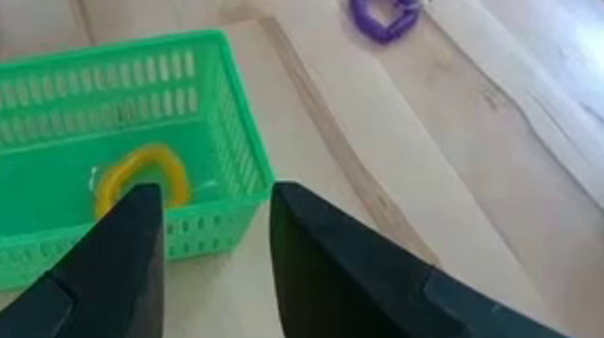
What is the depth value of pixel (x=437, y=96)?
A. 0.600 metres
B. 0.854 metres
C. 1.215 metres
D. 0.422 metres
D
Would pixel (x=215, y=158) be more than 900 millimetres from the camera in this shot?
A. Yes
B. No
B
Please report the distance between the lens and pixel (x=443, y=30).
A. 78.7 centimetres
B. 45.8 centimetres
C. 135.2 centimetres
B
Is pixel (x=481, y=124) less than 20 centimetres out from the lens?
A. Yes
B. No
B
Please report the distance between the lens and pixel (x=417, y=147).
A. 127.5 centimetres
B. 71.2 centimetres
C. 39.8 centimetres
C
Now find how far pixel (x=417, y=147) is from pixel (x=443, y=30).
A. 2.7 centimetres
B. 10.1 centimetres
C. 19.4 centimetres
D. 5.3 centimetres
B
